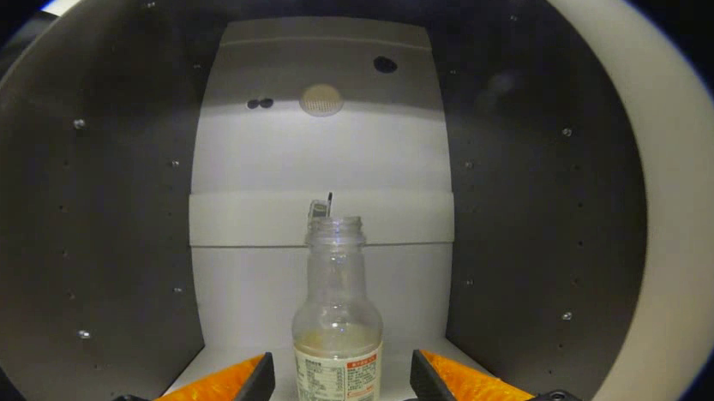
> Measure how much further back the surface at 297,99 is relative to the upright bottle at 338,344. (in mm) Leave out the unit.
200
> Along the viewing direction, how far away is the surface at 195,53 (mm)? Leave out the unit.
261
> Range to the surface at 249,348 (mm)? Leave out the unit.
268
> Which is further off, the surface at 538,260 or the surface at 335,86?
surface at 335,86
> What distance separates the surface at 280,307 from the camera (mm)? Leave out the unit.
284
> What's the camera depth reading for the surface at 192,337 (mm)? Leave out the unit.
236
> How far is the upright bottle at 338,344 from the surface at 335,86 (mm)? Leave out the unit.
340
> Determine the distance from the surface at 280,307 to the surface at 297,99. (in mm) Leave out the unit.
293
